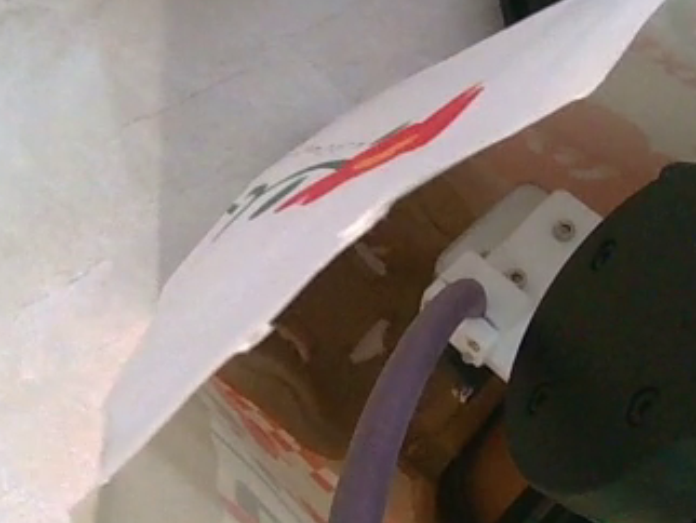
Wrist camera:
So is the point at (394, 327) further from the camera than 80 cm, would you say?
No.

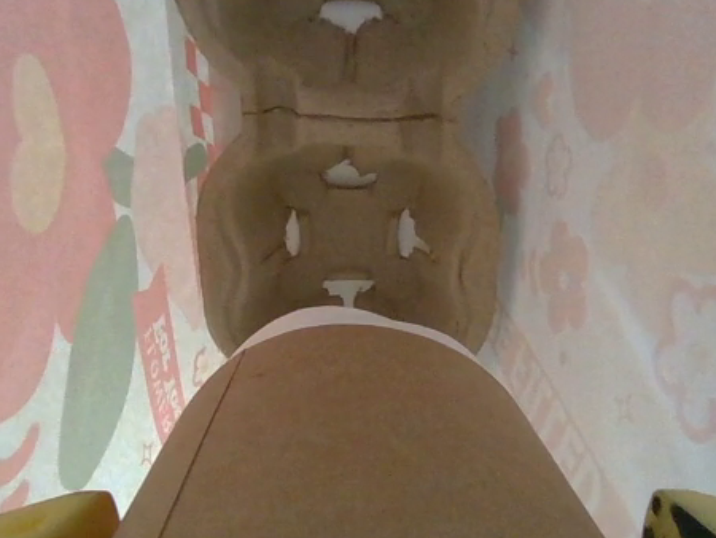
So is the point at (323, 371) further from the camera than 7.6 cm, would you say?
Yes.

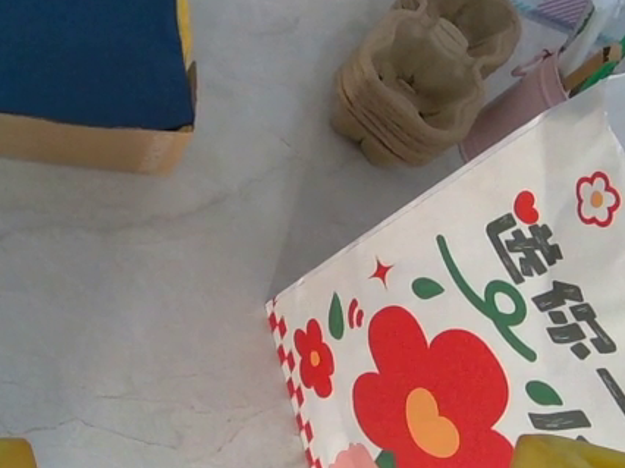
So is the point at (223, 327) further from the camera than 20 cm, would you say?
Yes.

